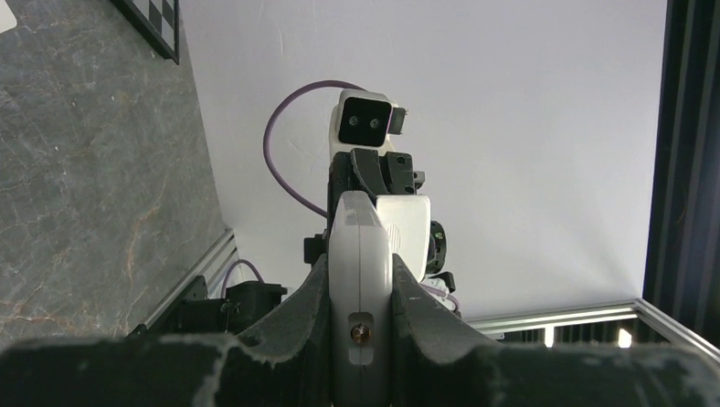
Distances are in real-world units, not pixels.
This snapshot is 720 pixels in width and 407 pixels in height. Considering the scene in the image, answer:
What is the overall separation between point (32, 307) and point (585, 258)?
3.176ft

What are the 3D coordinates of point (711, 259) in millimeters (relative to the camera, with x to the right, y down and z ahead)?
(1819, 291, 1983)

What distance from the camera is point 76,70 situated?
415 mm

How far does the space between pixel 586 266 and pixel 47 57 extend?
1007 millimetres

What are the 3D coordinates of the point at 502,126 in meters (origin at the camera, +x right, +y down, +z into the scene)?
(0.296, -0.159, 0.811)

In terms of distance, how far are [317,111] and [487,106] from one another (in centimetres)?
34.5

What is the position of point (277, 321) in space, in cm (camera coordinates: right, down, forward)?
(-1.7, 2.5, 8.3)

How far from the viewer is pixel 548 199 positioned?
850 millimetres

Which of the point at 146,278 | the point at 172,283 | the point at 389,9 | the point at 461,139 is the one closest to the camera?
the point at 146,278

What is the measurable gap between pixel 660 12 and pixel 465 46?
38.7cm

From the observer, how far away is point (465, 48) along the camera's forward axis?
77.1 cm

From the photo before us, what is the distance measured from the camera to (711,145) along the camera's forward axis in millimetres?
1924

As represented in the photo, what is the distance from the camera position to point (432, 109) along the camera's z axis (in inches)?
31.53

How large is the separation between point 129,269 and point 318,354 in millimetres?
468

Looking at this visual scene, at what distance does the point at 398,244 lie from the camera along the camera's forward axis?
205mm

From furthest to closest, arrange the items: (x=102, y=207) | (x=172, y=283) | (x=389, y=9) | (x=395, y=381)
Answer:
(x=389, y=9), (x=172, y=283), (x=102, y=207), (x=395, y=381)

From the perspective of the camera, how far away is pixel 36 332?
1.081 feet

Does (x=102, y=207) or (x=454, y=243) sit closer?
(x=102, y=207)

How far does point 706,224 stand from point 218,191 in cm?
237.3

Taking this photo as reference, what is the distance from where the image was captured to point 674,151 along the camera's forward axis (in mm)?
2120

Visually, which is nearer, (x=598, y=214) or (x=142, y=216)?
(x=142, y=216)

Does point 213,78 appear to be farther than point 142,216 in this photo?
Yes

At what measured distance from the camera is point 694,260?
2.044 meters
